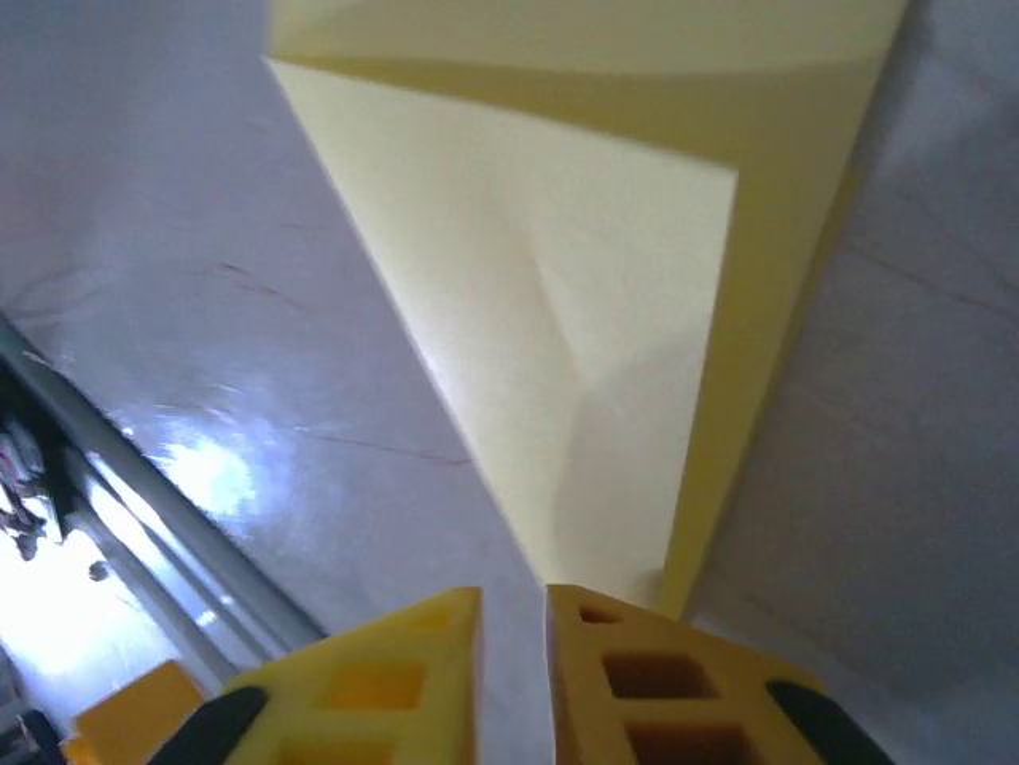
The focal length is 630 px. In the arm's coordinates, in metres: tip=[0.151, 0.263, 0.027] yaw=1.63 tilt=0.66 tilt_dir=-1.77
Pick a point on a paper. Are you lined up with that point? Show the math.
Paper: pixel (558, 271)
Where the gripper would land, going straight down: (571, 568)
Gap right in the image ≈ -0.001 m
Gap up in the image ≈ 0.049 m
Image right, in the arm's axes = (cos(yaw), sin(yaw)) = (cos(1.63), sin(1.63)) = (-0.059, 0.998)
Image up, in the arm's axes = (-sin(yaw), cos(yaw)) = (-0.998, -0.059)
Move = gap right · image right + gap up · image up = -0.001 · (-0.059, 0.998) + 0.049 · (-0.998, -0.059) = (-0.049, -0.004) m
New position = tip + move = (0.151, 0.263) + (-0.049, -0.004) = (0.102, 0.259) m
Distance to move = √((-0.049)² + (-0.004)²) = 0.049 m
Lined up (within 0.02 m)? 0.049 ≥ 0.02, so no
